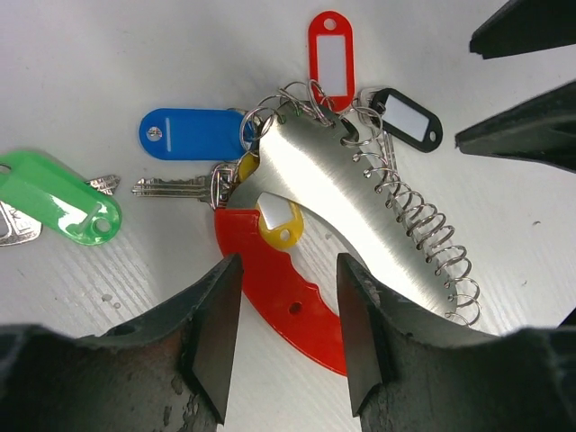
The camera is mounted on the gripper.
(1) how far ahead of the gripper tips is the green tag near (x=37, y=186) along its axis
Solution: 1.2 cm.
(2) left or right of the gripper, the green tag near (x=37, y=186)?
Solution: Left.
